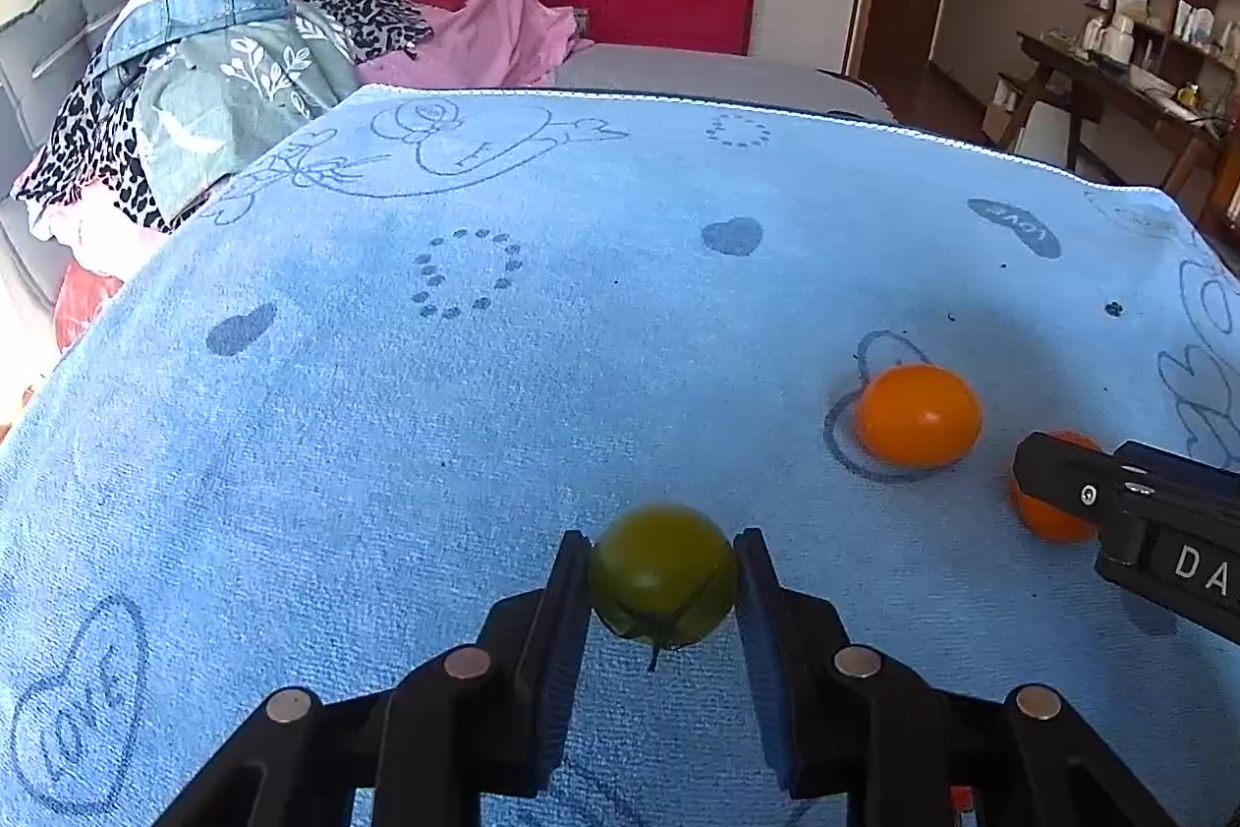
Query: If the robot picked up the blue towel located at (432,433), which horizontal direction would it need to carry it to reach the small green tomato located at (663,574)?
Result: Right.
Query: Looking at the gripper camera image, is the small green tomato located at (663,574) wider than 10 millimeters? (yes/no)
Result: Yes.
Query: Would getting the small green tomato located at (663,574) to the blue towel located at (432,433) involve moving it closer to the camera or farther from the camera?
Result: Farther.
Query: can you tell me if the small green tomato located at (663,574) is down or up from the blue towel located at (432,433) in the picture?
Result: Down.
